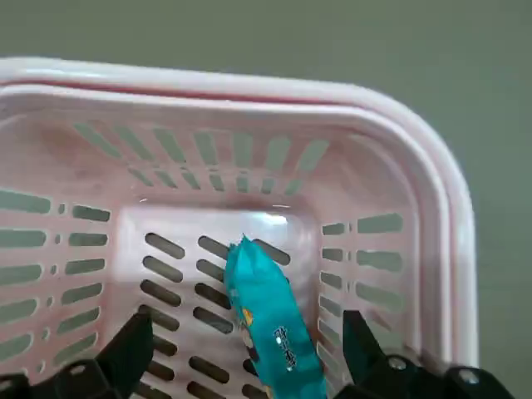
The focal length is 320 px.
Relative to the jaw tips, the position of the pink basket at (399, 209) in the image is higher.
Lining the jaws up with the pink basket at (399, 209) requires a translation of 0.058 metres right and 0.056 metres up.
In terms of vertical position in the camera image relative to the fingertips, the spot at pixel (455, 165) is further up.
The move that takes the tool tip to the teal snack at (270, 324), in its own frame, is 0.011 metres right, 0.030 metres down and 0.046 metres forward.
